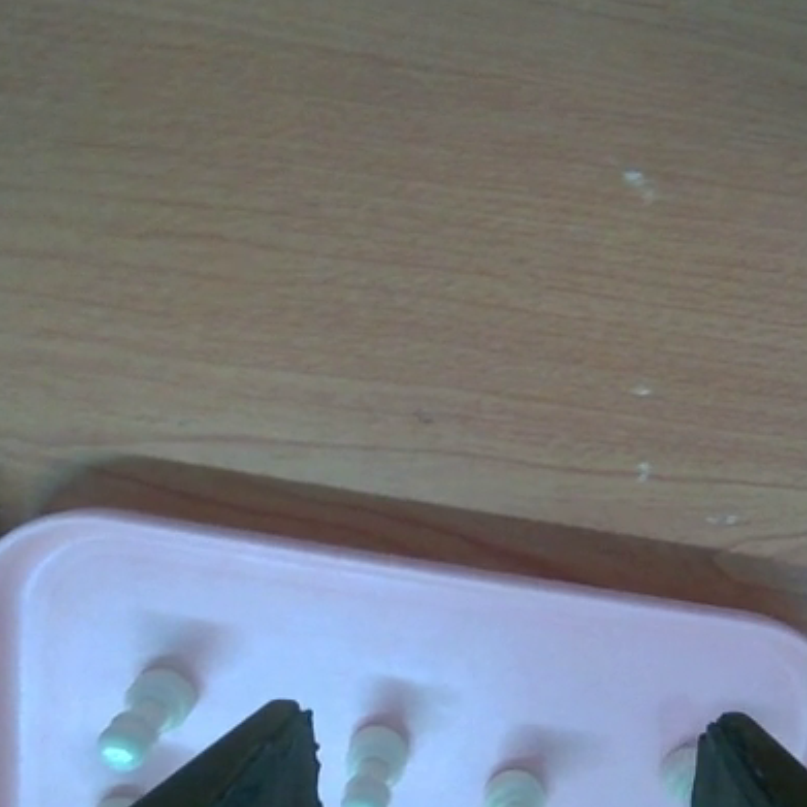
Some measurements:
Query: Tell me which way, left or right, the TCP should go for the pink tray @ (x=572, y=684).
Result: right
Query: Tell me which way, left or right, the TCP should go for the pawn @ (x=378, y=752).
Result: left
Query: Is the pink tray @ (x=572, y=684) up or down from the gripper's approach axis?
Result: down
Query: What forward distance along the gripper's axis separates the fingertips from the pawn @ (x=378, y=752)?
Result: around 8.0 cm
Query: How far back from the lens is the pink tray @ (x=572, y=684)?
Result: around 20.7 cm
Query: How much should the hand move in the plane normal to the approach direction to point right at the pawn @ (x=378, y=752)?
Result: left 3.5 cm, then down 8.1 cm
